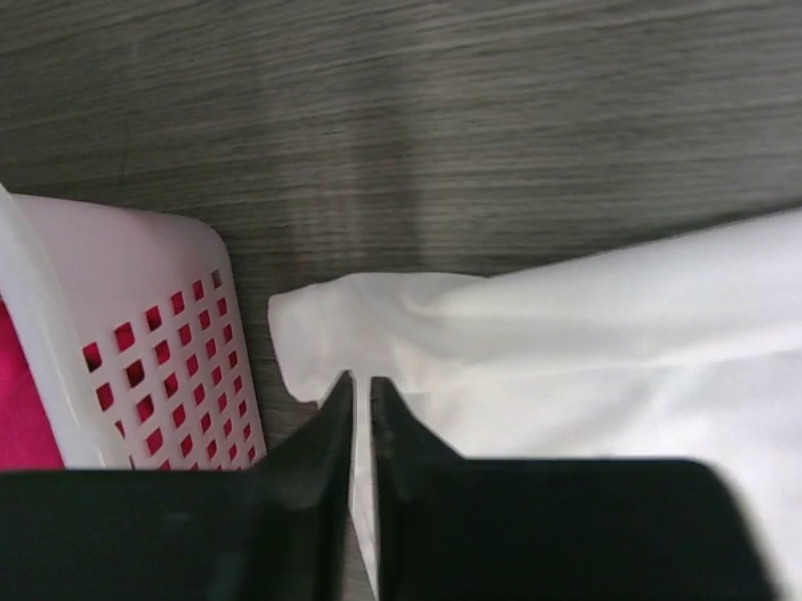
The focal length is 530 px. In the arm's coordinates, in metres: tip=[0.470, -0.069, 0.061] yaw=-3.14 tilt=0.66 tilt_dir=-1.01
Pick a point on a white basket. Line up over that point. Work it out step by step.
White basket: pixel (84, 272)
Spot straight below the gripper: (406, 343)
Offset right in the picture ≈ -0.056 m
Offset up in the picture ≈ 0.036 m
Picture right, in the arm's axes = (cos(yaw), sin(yaw)) = (cos(-3.14), sin(-3.14)) = (-1.000, -0.002)
Picture up, in the arm's axes = (-sin(yaw), cos(yaw)) = (0.002, -1.000)
Move = offset right × picture right + offset up × picture up = -0.056 × (-1.000, -0.002) + 0.036 × (0.002, -1.000) = (0.056, -0.036) m
Goal = tip + move = (0.470, -0.069) + (0.056, -0.036) = (0.526, -0.105) m
Length of the move = √(0.056² + (-0.036)²) = 0.067 m
Lined up already (within 0.02 m)? 0.067 ≥ 0.02, so no
